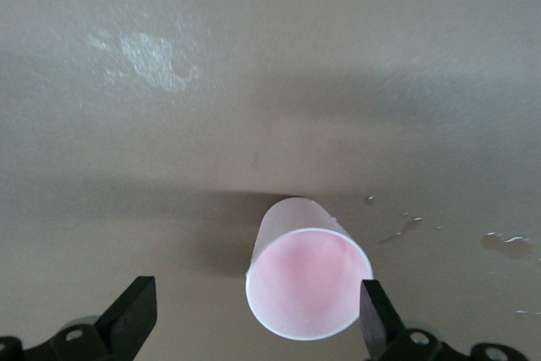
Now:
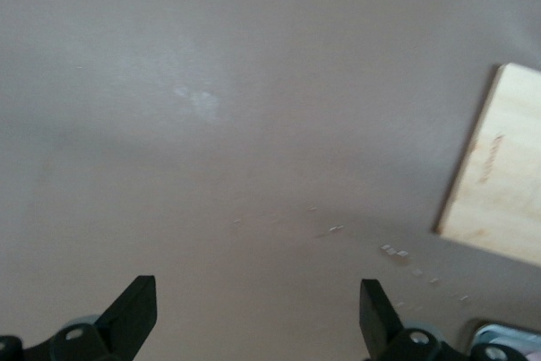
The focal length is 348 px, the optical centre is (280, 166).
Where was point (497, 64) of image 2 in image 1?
out of view
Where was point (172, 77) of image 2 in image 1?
[80, 15]
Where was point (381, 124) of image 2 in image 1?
[471, 34]
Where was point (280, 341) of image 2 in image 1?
out of view
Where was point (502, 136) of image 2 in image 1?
out of view
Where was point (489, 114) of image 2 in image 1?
out of view
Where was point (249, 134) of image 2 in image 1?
[244, 95]
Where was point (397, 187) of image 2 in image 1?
[506, 138]
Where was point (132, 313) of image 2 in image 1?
on the gripper
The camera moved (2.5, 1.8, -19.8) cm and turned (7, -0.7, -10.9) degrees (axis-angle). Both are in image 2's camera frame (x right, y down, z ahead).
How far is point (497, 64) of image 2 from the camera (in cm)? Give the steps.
In image 1: out of view, so can't triangulate
Estimated depth ~ 45.1 cm
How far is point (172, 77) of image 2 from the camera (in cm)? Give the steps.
In image 1: (80, 15)
Lens distortion: small
Corrected for the turn = (80, 15) rotated by (-7, 0.7, 10.9) degrees = (122, 32)
Disparity in x = 122 - 172 = -50 px
Pixels from centre = 122 - 280 = -158 px
Depth = (focal length * move right - pixels from centre * move ahead) / disparity = (348 * 2.5 - (-158) * (-19.8)) / (-50) = (870 - 3128.4) / (-50) = -2258.4 / (-50) = 45.2 cm
